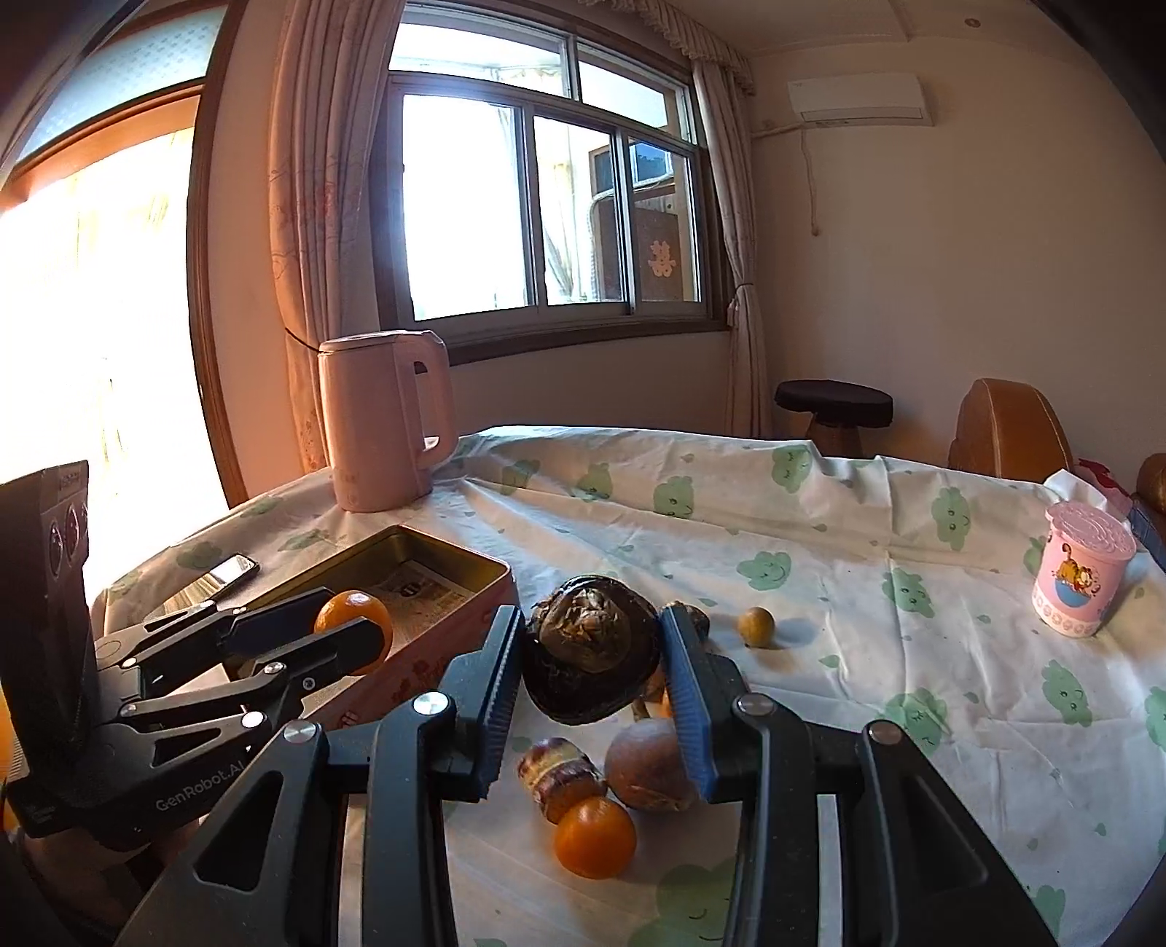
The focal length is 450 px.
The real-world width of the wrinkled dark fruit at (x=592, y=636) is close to 3.4 cm.
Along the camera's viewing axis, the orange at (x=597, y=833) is 13.9 cm out.
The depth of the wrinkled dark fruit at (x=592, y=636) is 10.3 cm.
